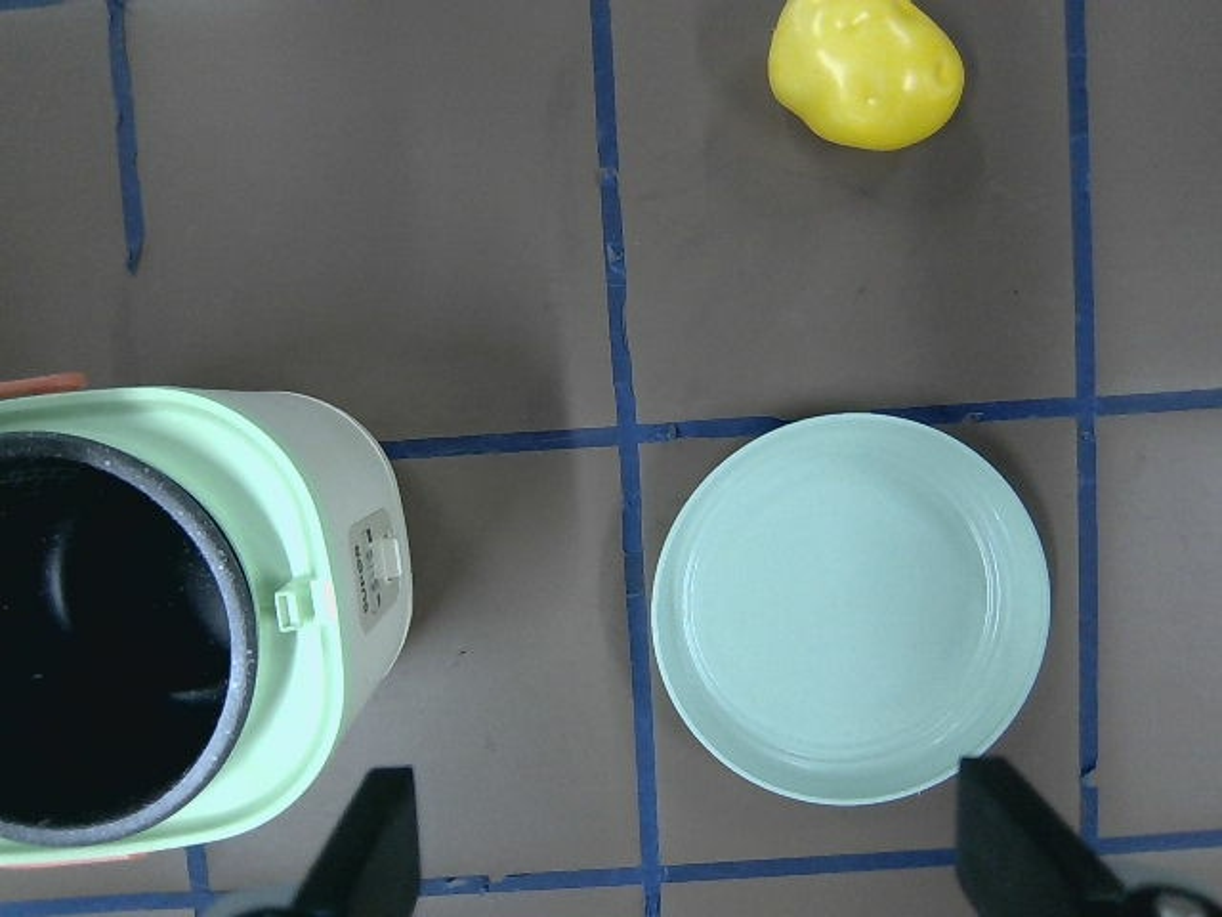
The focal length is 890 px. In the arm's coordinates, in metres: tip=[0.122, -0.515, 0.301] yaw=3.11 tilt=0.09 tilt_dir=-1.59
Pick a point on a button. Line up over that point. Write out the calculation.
Button: at (380, 558)
Going straight down, the gripper lands at: (641, 553)
Error right in the picture ≈ -0.112 m
Error up in the picture ≈ 0.012 m
Picture right, in the arm's axes = (cos(yaw), sin(yaw)) = (cos(3.11), sin(3.11)) = (-1.000, 0.032)
Picture up, in the arm's axes = (-sin(yaw), cos(yaw)) = (-0.032, -1.000)
Move = error right × picture right + error up × picture up = -0.112 × (-1.000, 0.032) + 0.012 × (-0.032, -1.000) = (0.112, -0.016) m
Target = tip + move = (0.122, -0.515) + (0.112, -0.016) = (0.234, -0.531) m
Length of the move = √(0.112² + (-0.016)²) = 0.113 m
Lined up before moving (within 0.02 m)? 0.113 ≥ 0.02, so no
